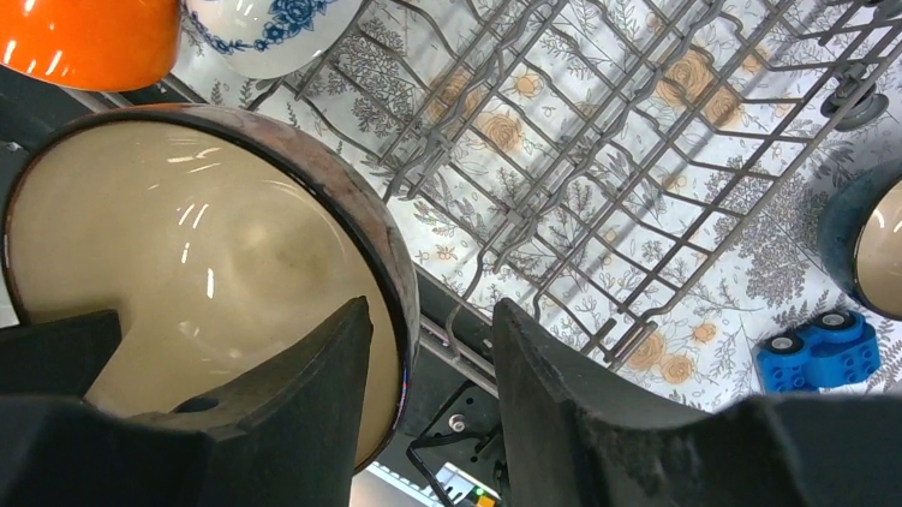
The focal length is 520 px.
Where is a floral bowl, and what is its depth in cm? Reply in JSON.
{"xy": [269, 0], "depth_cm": 24.7}
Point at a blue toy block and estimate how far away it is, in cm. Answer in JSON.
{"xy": [818, 357], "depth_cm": 42.5}
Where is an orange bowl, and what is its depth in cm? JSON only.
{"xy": [69, 15], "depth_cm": 23.2}
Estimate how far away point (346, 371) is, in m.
0.109
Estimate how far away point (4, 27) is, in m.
0.226
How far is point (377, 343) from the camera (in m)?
0.154
